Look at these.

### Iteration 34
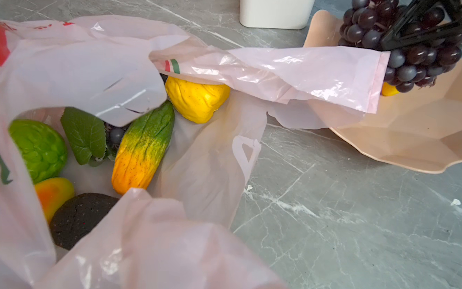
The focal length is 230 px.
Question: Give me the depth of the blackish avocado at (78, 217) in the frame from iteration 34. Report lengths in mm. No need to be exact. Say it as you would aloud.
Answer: two hundred thirty millimetres

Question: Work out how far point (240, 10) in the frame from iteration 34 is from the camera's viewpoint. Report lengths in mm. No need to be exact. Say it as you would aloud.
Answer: four hundred six millimetres


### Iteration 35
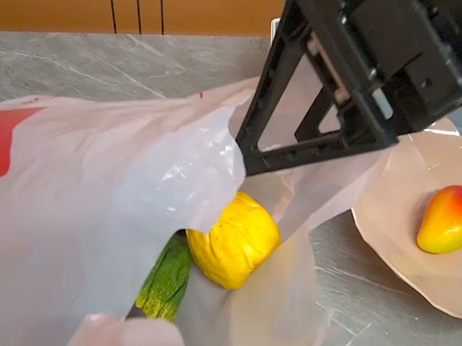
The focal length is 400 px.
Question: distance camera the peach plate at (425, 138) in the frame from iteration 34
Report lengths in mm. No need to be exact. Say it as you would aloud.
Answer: three hundred three millimetres


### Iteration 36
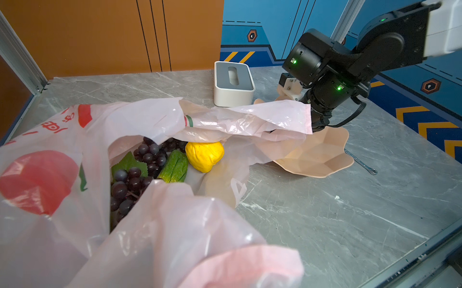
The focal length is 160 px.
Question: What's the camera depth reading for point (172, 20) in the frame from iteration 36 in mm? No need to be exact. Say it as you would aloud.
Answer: five hundred thirty-eight millimetres

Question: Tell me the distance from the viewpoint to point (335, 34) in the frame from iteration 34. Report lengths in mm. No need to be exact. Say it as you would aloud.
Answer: three hundred thirty-one millimetres


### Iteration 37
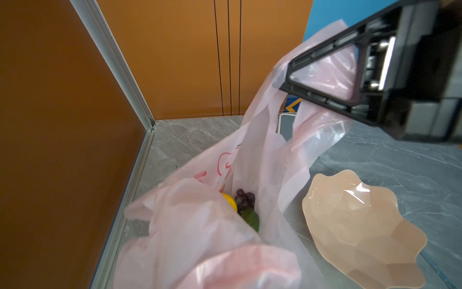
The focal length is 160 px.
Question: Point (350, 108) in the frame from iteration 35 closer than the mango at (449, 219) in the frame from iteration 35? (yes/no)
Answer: yes

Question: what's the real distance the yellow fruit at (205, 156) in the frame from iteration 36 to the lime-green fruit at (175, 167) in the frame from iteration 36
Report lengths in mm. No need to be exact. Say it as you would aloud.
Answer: fifty-seven millimetres

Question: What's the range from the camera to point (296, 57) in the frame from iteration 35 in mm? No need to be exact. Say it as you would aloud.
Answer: one hundred seventy millimetres

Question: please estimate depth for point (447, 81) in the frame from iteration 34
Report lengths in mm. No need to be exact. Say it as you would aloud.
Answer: three hundred thirty-two millimetres

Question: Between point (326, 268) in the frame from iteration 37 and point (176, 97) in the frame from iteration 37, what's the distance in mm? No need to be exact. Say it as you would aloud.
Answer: six hundred ninety-one millimetres

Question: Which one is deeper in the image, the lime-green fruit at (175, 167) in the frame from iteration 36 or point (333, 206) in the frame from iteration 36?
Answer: point (333, 206) in the frame from iteration 36

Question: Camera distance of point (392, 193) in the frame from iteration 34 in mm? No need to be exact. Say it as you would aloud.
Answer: two hundred eighty-eight millimetres

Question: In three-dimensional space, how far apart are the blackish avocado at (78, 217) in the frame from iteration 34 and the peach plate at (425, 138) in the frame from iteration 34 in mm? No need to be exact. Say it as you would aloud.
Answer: four hundred fifteen millimetres

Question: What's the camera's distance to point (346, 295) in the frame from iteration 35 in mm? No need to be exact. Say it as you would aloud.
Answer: three hundred fifty-two millimetres

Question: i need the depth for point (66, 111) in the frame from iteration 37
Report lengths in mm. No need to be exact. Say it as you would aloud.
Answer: three hundred sixty-five millimetres

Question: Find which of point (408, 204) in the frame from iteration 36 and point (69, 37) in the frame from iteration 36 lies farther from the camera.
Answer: point (69, 37) in the frame from iteration 36

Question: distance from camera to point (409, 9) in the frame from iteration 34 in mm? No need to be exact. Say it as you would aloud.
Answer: two hundred forty-eight millimetres

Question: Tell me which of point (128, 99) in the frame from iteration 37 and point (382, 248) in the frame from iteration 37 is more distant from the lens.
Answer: point (128, 99) in the frame from iteration 37

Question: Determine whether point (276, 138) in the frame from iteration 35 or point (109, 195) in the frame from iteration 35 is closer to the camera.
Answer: point (109, 195) in the frame from iteration 35

